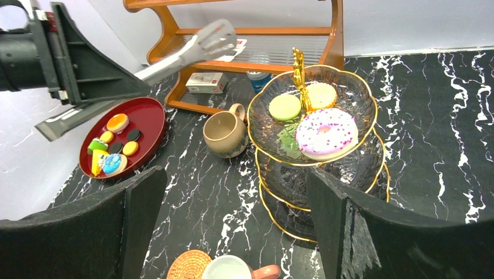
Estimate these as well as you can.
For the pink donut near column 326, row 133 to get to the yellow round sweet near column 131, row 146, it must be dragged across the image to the left.
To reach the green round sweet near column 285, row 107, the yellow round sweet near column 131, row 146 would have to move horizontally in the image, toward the right.
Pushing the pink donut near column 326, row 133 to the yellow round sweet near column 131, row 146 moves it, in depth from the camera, farther
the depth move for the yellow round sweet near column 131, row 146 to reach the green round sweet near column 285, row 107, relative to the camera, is closer
